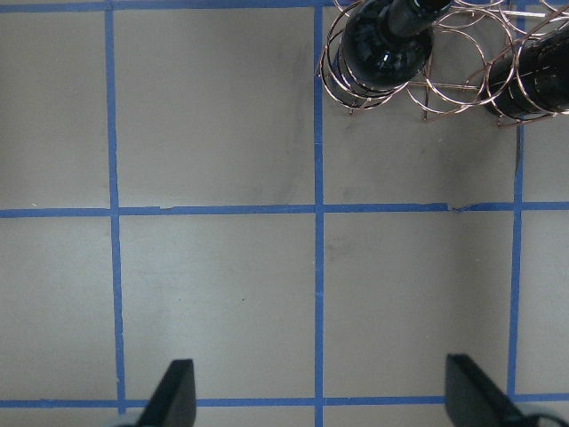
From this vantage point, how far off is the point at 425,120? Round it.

Somewhere near 0.48 meters.

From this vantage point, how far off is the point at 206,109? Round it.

Somewhere near 0.48 meters.

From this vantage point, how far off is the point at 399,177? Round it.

Somewhere near 0.49 meters.

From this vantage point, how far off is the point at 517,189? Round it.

Somewhere near 0.49 meters.

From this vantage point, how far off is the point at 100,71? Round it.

Somewhere near 0.48 meters.

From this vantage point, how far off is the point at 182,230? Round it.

Somewhere near 0.49 meters.

